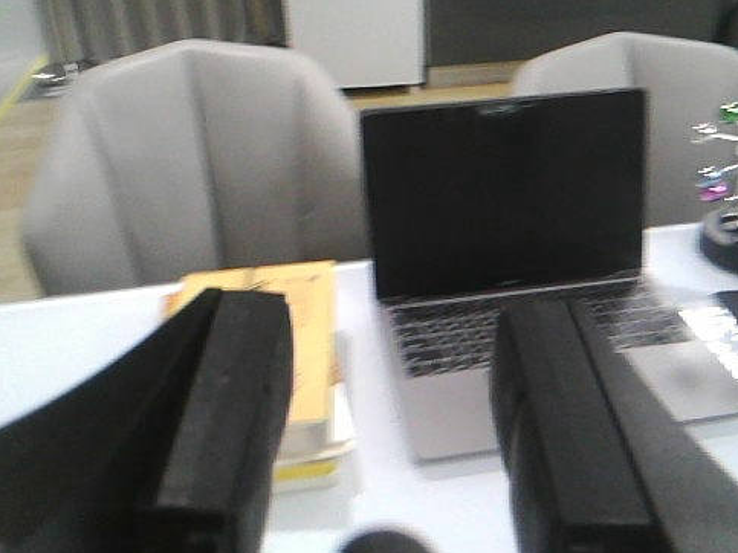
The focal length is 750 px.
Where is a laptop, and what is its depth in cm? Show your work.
Pixel: (504, 199)
Opposite edges: (377, 290), (641, 241)
Size in pixels = √((641 - 377)² + (290 - 241)²) = 269 px
Real size ≈ 28.9 cm
Depth = focal length × real size / size in pixels = 750 × 28.9 / 269 = 80.6 cm
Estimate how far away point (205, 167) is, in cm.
108.3
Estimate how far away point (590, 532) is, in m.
0.071
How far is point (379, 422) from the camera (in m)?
0.645
